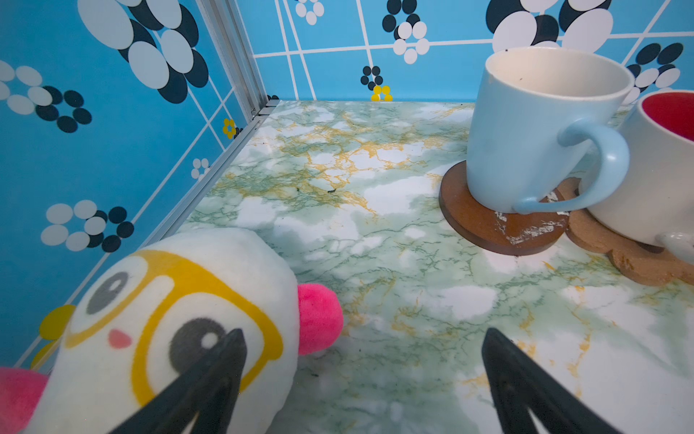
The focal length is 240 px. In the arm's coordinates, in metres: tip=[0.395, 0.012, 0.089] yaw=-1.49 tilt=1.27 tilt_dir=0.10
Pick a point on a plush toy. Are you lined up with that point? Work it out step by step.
Plush toy: at (169, 319)
Where the gripper would land if it went straight down: (366, 391)
Offset right in the picture ≈ -0.082 m
Offset up in the picture ≈ 0.010 m
Picture right, in the arm's axes = (cos(yaw), sin(yaw)) = (cos(-1.49), sin(-1.49)) = (0.081, -0.997)
Picture up, in the arm's axes = (-sin(yaw), cos(yaw)) = (0.997, 0.081)
Move = offset right × picture right + offset up × picture up = -0.082 × (0.081, -0.997) + 0.010 × (0.997, 0.081) = (0.003, 0.083) m
Goal = tip + move = (0.395, 0.012) + (0.003, 0.083) = (0.398, 0.095) m
Distance to move = √(0.003² + 0.083²) = 0.083 m
Lined up (within 0.02 m)? 0.083 ≥ 0.02, so no
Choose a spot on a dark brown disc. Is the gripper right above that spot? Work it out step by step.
Dark brown disc: at (499, 232)
Where the gripper would land if it went straight down: (366, 391)
Offset right in the picture ≈ 0.118 m
Offset up in the picture ≈ 0.102 m
Picture right, in the arm's axes = (cos(yaw), sin(yaw)) = (cos(-1.49), sin(-1.49)) = (0.081, -0.997)
Picture up, in the arm's axes = (-sin(yaw), cos(yaw)) = (0.997, 0.081)
Move = offset right × picture right + offset up × picture up = 0.118 × (0.081, -0.997) + 0.102 × (0.997, 0.081) = (0.111, -0.109) m
Goal = tip + move = (0.395, 0.012) + (0.111, -0.109) = (0.506, -0.097) m
Distance to move = √(0.111² + (-0.109)²) = 0.156 m
Lined up (within 0.02 m)? 0.156 ≥ 0.02, so no
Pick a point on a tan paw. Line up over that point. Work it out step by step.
Tan paw: at (638, 267)
Where the gripper would land if it went straight down: (366, 391)
Offset right in the picture ≈ 0.214 m
Offset up in the picture ≈ 0.070 m
Picture right, in the arm's axes = (cos(yaw), sin(yaw)) = (cos(-1.49), sin(-1.49)) = (0.081, -0.997)
Picture up, in the arm's axes = (-sin(yaw), cos(yaw)) = (0.997, 0.081)
Move = offset right × picture right + offset up × picture up = 0.214 × (0.081, -0.997) + 0.070 × (0.997, 0.081) = (0.087, -0.208) m
Goal = tip + move = (0.395, 0.012) + (0.087, -0.208) = (0.482, -0.196) m
Distance to move = √(0.087² + (-0.208)²) = 0.225 m
Lined up already (within 0.02 m)? 0.225 ≥ 0.02, so no
